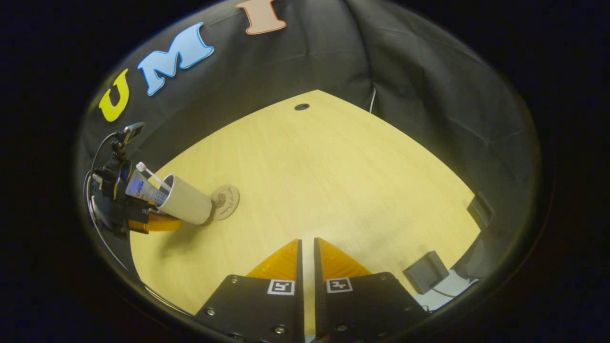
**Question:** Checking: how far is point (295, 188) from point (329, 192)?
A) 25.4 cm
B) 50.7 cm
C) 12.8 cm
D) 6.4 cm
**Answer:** D

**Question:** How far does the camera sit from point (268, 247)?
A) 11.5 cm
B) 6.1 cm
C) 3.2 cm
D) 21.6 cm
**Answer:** D

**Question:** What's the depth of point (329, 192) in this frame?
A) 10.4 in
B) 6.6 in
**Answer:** A

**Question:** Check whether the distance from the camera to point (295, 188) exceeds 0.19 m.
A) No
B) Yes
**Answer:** B

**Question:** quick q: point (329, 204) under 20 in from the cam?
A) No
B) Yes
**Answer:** B

